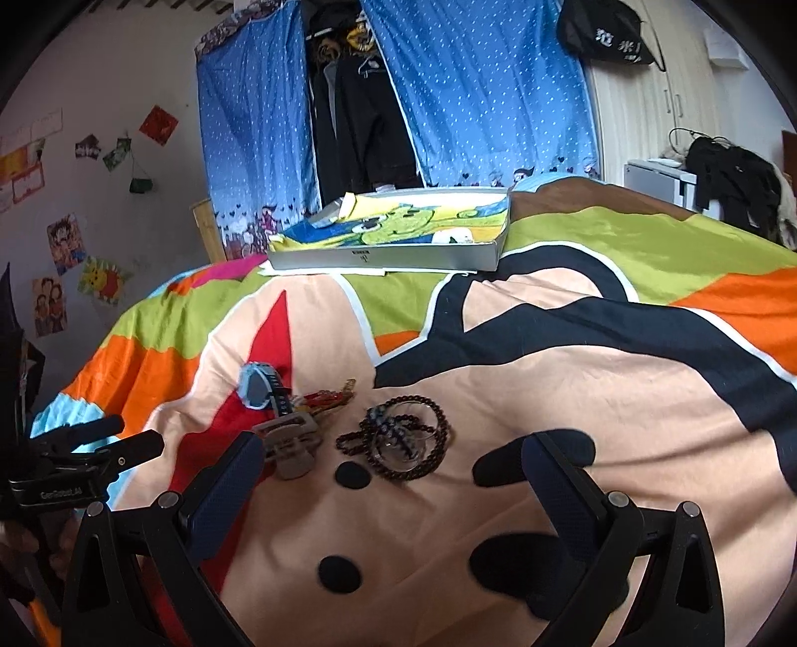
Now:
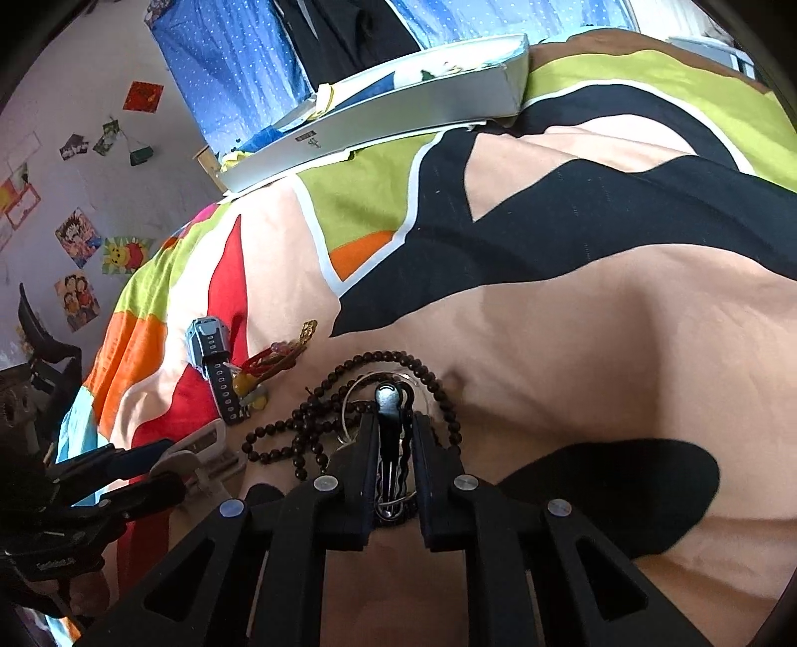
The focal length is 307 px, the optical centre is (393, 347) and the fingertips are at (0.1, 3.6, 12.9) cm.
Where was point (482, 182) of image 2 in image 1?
[472, 311]
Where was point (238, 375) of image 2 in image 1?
[297, 406]
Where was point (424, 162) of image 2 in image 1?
[440, 294]
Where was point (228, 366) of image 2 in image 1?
[288, 399]
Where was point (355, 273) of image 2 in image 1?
[390, 353]
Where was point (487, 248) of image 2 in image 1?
[473, 346]
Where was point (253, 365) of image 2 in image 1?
[310, 400]
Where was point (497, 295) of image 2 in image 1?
[477, 370]
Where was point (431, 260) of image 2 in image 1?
[441, 350]
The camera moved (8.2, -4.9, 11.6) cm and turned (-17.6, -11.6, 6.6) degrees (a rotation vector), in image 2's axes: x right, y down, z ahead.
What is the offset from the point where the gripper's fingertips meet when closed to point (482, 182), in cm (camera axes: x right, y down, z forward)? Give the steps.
Match in image 1: (472, 311)
Lens distortion: too large to triangulate
Estimated depth ≈ 14.4 cm
Right of the camera ≈ 4.8 cm
Down from the camera ≈ -8.9 cm
Offset = (right, down, depth) − fingertips = (4.8, -8.9, 14.4) − (0.1, 3.6, 12.9) = (4.7, -12.5, 1.5) cm
Is that point where the fingertips would close? no
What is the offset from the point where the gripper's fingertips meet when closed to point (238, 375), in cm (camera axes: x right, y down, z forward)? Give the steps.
Match in image 1: (297, 406)
Lens distortion: too large to triangulate
Estimated depth ≈ 19.9 cm
Right of the camera ≈ -11.1 cm
Down from the camera ≈ 2.0 cm
Offset = (right, down, depth) − fingertips = (-11.1, 2.0, 19.9) − (0.1, 3.6, 12.9) = (-11.2, -1.6, 7.0) cm
Is that point where the fingertips would close? no
